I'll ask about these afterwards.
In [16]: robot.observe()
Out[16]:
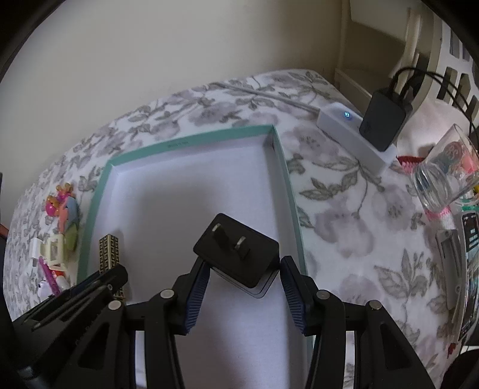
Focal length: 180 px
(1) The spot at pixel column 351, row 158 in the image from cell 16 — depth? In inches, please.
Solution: About 7.8 in from the camera.
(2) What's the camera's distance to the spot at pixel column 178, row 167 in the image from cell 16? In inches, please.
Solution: Roughly 8.4 in.
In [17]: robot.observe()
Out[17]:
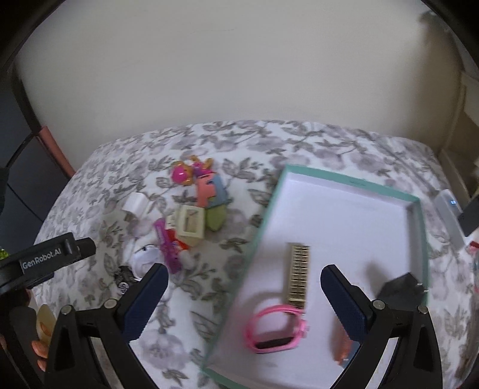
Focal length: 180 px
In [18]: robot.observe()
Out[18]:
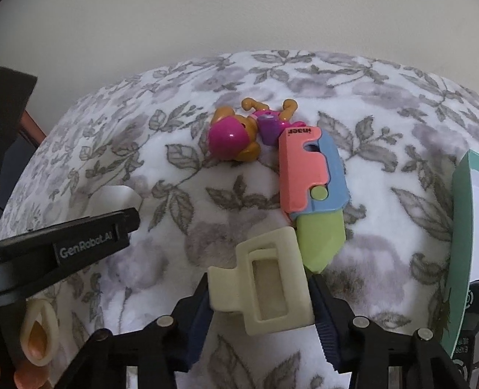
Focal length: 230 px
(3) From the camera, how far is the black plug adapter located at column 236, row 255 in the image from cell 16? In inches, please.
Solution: Estimated at 3.4 in.
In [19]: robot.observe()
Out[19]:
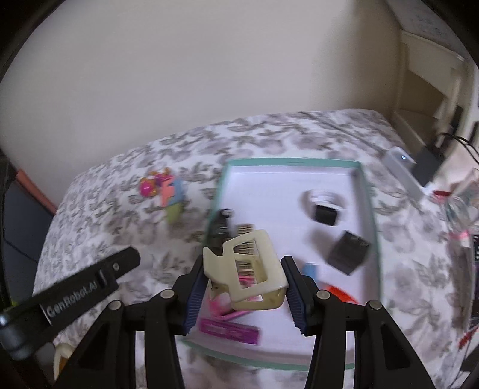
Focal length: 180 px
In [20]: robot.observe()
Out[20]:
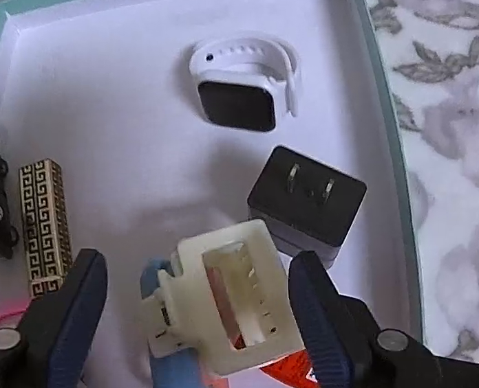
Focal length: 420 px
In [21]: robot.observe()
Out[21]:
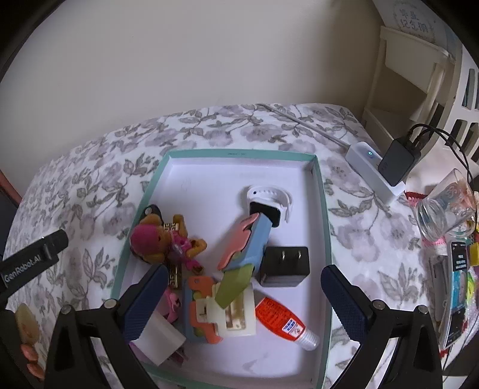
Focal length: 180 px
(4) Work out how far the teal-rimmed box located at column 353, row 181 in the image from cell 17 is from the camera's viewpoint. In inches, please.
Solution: Around 9.3 in.
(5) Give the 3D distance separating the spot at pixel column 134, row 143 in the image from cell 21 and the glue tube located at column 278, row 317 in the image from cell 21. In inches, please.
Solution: Somewhere around 17.1 in.
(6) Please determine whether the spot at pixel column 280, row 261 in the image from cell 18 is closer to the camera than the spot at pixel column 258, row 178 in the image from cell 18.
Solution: yes
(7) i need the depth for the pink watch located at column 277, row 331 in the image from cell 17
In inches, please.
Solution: Close to 6.6 in.
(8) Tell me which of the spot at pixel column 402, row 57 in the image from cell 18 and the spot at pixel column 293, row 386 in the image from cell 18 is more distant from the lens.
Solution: The spot at pixel column 402, row 57 in the image from cell 18, it's more distant.
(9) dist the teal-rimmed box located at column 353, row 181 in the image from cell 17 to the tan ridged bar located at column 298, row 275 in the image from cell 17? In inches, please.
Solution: Roughly 6.4 in in a straight line.
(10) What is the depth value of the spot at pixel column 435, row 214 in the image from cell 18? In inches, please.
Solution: About 4.6 in.
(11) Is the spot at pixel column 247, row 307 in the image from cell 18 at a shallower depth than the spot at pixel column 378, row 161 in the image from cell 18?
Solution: yes
